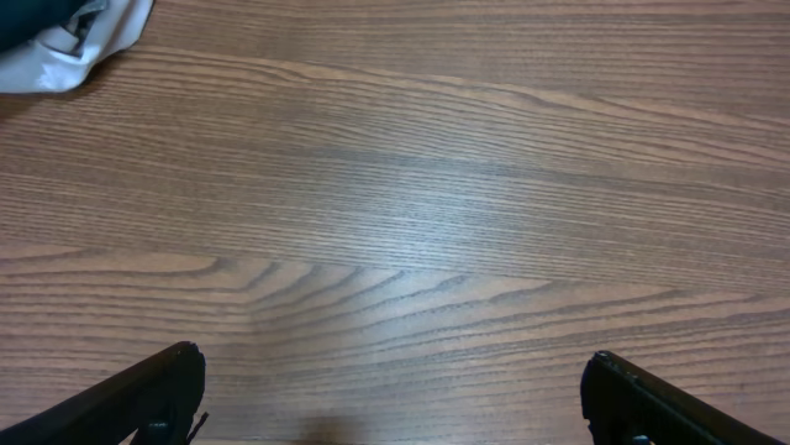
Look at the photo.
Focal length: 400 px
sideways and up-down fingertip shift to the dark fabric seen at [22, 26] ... 0.22 m left / 0.07 m up
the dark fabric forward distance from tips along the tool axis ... 0.20 m
